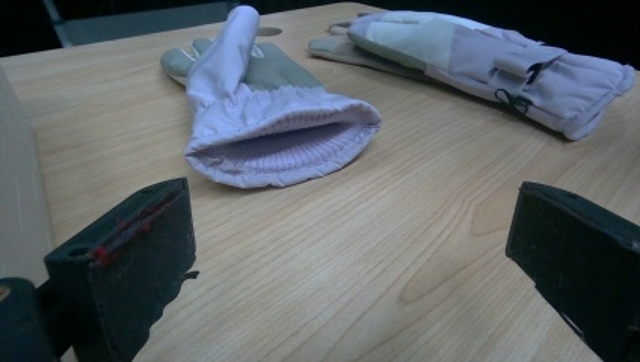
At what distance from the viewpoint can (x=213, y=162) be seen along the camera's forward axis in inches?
7.20

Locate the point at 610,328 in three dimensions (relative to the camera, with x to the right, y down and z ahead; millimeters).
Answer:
(56, 28, 63)

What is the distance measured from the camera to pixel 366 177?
20.6 cm

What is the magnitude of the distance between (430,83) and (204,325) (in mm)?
293

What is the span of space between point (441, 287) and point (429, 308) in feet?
0.04

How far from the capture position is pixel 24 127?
0.679ft

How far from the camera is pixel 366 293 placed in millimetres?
142

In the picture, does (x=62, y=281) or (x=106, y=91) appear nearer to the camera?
(x=62, y=281)

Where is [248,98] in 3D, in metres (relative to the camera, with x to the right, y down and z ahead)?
(-0.047, -0.054, 0.213)

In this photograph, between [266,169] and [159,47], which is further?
[159,47]

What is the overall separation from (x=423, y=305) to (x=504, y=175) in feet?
0.39

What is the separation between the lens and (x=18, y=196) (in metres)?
0.12

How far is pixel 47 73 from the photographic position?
13.07 inches

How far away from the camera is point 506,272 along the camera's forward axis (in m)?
0.15

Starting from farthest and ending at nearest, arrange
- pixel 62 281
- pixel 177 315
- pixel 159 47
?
1. pixel 159 47
2. pixel 177 315
3. pixel 62 281

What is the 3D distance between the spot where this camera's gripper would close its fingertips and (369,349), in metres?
0.06

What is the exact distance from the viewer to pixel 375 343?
0.411ft

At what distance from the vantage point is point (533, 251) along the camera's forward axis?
0.08 metres

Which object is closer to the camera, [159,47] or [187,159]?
[187,159]

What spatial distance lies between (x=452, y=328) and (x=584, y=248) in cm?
7.8

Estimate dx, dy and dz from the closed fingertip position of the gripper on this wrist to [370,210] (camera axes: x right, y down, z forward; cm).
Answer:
(1.8, 0.9, 6.9)

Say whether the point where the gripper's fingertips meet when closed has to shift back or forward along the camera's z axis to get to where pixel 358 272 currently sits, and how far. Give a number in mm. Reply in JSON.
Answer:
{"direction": "forward", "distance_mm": 37}

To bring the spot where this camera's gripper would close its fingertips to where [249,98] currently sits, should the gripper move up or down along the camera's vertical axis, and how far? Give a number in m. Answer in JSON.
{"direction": "up", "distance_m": 0.061}

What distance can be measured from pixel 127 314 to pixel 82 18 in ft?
5.57

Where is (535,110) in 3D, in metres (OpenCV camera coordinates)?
(0.166, -0.055, 0.251)

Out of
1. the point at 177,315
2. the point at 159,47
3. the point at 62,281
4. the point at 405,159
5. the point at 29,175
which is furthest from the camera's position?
the point at 159,47

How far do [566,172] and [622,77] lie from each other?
0.324 feet
